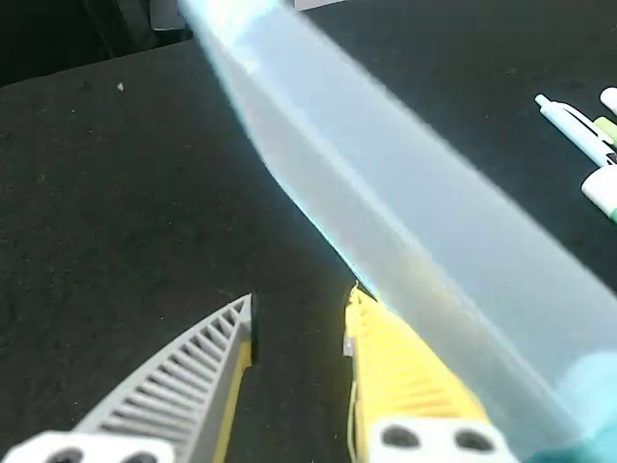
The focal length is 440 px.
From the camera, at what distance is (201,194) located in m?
0.268

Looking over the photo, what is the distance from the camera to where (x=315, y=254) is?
0.231 metres

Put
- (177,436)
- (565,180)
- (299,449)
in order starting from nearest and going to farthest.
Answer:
(177,436) < (299,449) < (565,180)

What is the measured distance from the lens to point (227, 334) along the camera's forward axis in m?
0.115

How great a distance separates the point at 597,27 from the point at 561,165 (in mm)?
156

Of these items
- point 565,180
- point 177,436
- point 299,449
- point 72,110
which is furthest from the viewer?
point 72,110

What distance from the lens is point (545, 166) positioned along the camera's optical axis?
253mm

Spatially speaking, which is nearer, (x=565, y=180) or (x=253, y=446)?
(x=253, y=446)

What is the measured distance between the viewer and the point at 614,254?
215 mm

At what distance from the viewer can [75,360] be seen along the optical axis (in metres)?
0.209

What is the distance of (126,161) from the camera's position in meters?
0.293

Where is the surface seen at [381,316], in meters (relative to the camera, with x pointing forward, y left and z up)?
(0.117, -0.022, -0.024)

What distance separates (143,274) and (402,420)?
0.191 m

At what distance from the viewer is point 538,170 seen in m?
0.252

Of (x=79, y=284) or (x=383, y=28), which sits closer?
(x=79, y=284)

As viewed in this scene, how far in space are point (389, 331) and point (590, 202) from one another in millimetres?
188

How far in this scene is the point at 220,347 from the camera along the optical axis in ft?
0.357

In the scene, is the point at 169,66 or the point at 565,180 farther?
the point at 169,66

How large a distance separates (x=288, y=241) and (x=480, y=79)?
183 mm

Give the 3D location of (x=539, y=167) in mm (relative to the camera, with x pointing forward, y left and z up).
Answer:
(253, -139, 33)

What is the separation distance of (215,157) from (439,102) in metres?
0.154

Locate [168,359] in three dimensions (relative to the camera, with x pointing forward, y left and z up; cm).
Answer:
(9.9, 2.9, -3.0)

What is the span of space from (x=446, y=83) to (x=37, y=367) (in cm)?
29.8
